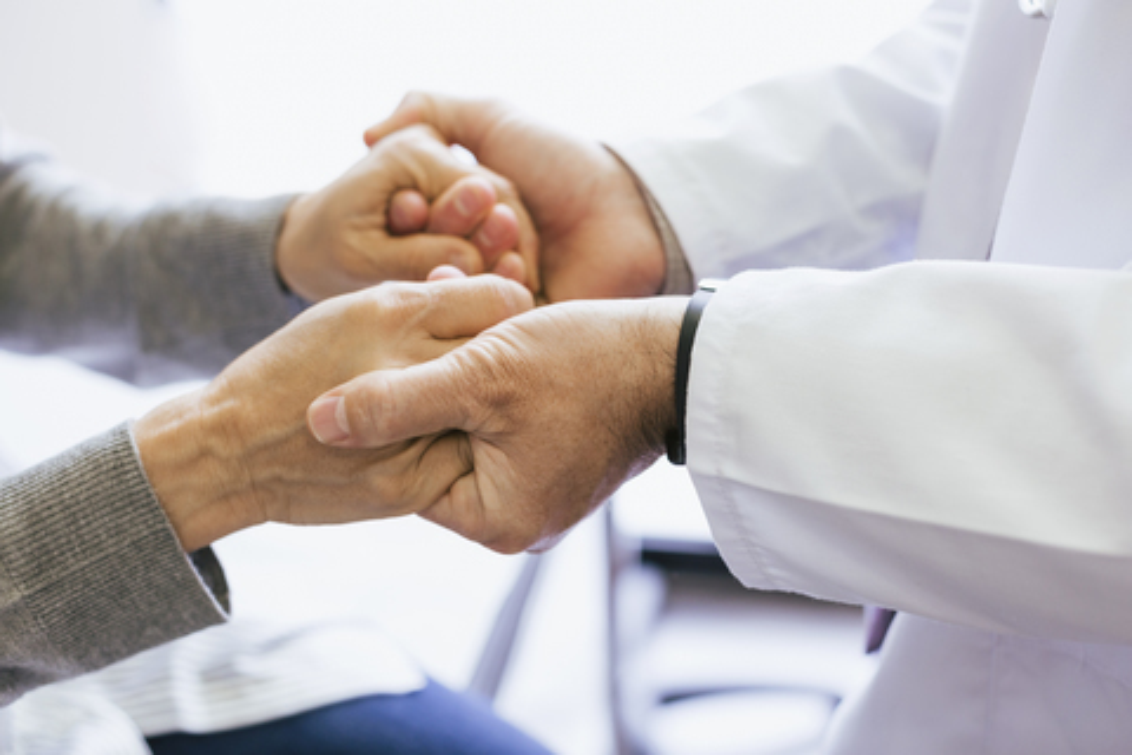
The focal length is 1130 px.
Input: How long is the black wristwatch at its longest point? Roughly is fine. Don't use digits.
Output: Seven centimetres
